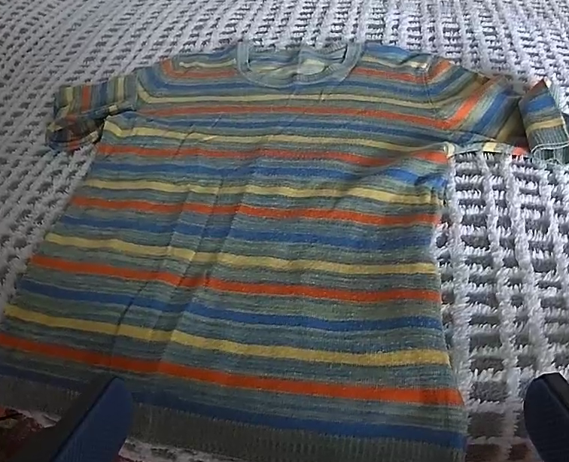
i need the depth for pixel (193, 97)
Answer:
53.9 cm
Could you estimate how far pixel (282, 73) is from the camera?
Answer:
54.8 cm
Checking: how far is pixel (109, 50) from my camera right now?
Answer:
65.8 cm
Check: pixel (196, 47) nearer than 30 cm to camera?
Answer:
no
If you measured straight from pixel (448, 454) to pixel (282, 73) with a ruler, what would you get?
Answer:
45.9 cm
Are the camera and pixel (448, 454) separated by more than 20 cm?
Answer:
yes
